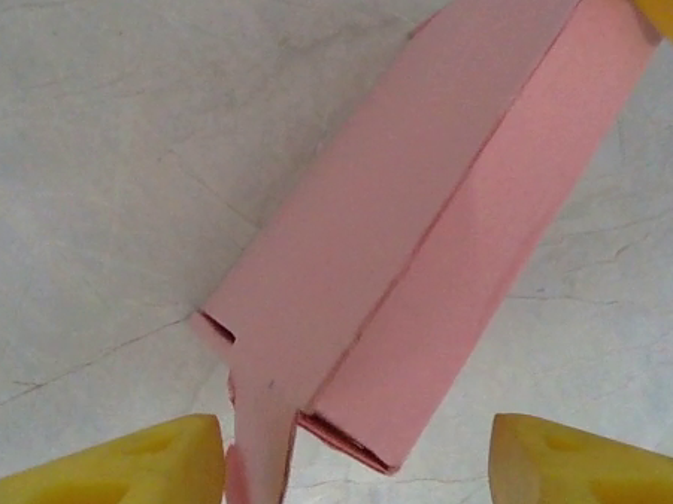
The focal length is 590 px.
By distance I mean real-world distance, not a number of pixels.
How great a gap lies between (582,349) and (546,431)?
0.221 meters

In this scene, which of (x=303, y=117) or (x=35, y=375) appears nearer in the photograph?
(x=35, y=375)

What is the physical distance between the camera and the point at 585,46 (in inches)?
5.92

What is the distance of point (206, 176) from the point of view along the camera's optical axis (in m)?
0.219

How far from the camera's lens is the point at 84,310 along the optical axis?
20.6 cm

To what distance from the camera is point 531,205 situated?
0.484 feet

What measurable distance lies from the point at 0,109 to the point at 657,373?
0.318m

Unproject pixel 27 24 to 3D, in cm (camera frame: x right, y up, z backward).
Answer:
(-10.5, 7.8, -19.8)

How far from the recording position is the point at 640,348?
297 mm

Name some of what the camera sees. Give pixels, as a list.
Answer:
- box (448, 210)

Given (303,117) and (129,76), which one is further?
(303,117)

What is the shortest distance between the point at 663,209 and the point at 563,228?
68 mm

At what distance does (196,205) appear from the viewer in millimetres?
218

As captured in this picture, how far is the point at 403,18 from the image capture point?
0.247 meters

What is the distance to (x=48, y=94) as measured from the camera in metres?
0.200

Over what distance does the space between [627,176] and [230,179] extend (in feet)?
0.661

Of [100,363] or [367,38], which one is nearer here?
[100,363]

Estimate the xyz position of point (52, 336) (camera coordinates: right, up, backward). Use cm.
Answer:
(-9.6, -2.9, -20.2)
